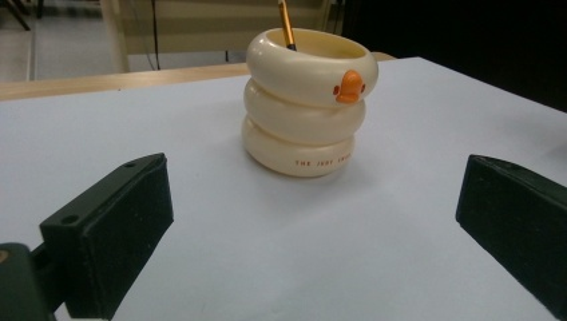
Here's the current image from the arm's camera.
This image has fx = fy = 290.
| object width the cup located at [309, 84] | 0.098 m |
